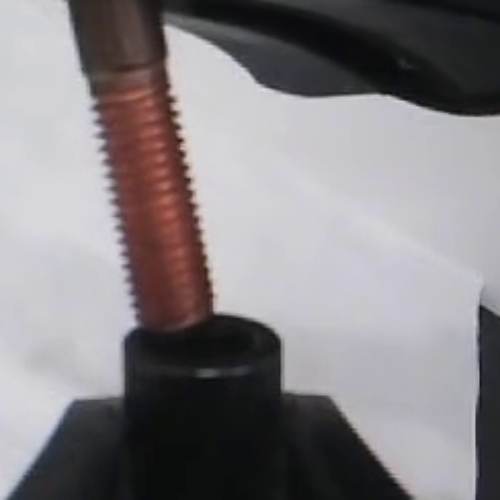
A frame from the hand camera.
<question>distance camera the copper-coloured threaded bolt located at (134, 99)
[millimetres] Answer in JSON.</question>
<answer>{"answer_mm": 102}</answer>
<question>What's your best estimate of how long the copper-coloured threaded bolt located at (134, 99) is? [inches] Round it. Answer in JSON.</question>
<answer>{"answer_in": 1}</answer>
